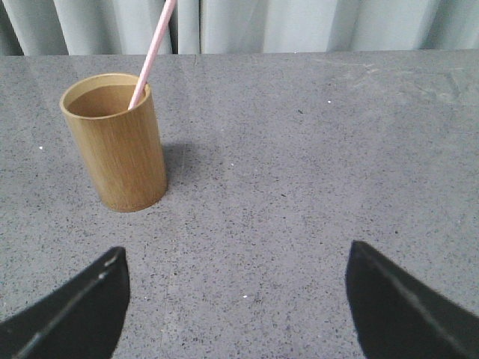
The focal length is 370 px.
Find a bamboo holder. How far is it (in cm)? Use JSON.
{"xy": [117, 137], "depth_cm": 33.6}
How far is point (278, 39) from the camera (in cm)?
70.6
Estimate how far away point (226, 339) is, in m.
0.31
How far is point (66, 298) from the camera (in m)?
0.08
